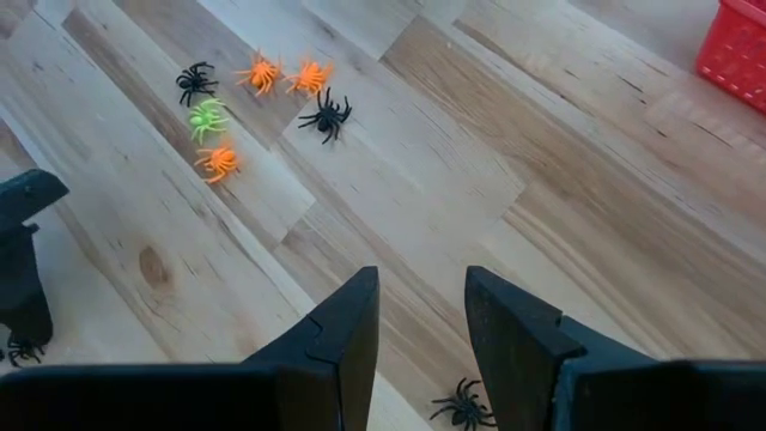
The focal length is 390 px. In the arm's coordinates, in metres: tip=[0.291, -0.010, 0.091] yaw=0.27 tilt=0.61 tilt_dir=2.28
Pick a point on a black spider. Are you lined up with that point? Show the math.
Black spider: pixel (469, 414)
Where the gripper would land if it went straight down: (467, 287)
Gap right in the picture ≈ -0.002 m
Gap up in the picture ≈ -0.063 m
Picture right, in the arm's axes = (cos(yaw), sin(yaw)) = (cos(0.27), sin(0.27)) = (0.964, 0.267)
Picture up, in the arm's axes = (-sin(yaw), cos(yaw)) = (-0.267, 0.964)
Move = gap right × picture right + gap up × picture up = -0.002 × (0.964, 0.267) + (-0.063) × (-0.267, 0.964) = (0.015, -0.061) m
Target = tip + move = (0.291, -0.010) + (0.015, -0.061) = (0.306, -0.071) m
Distance to move = √(0.015² + (-0.061)²) = 0.063 m
Lined up (within 0.02 m)? 0.063 ≥ 0.02, so no
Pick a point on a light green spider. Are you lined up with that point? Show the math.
Light green spider: pixel (206, 119)
Where the gripper would land if it went straight down: (467, 287)
Gap right in the picture ≈ -0.171 m
Gap up in the picture ≈ 0.114 m
Picture right, in the arm's axes = (cos(yaw), sin(yaw)) = (cos(0.27), sin(0.27)) = (0.964, 0.267)
Picture up, in the arm's axes = (-sin(yaw), cos(yaw)) = (-0.267, 0.964)
Move = gap right × picture right + gap up × picture up = -0.171 × (0.964, 0.267) + 0.114 × (-0.267, 0.964) = (-0.195, 0.064) m
Target = tip + move = (0.291, -0.010) + (-0.195, 0.064) = (0.096, 0.054) m
Distance to move = √((-0.195)² + 0.064²) = 0.205 m
Lined up (within 0.02 m)? 0.205 ≥ 0.02, so no
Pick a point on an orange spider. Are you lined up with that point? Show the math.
Orange spider: pixel (261, 73)
Where the gripper would land if it went straight down: (467, 287)
Gap right in the picture ≈ -0.130 m
Gap up in the picture ≈ 0.142 m
Picture right, in the arm's axes = (cos(yaw), sin(yaw)) = (cos(0.27), sin(0.27)) = (0.964, 0.267)
Picture up, in the arm's axes = (-sin(yaw), cos(yaw)) = (-0.267, 0.964)
Move = gap right × picture right + gap up × picture up = -0.130 × (0.964, 0.267) + 0.142 × (-0.267, 0.964) = (-0.163, 0.102) m
Target = tip + move = (0.291, -0.010) + (-0.163, 0.102) = (0.128, 0.092) m
Distance to move = √((-0.163)² + 0.102²) = 0.192 m
Lined up (within 0.02 m)? 0.192 ≥ 0.02, so no
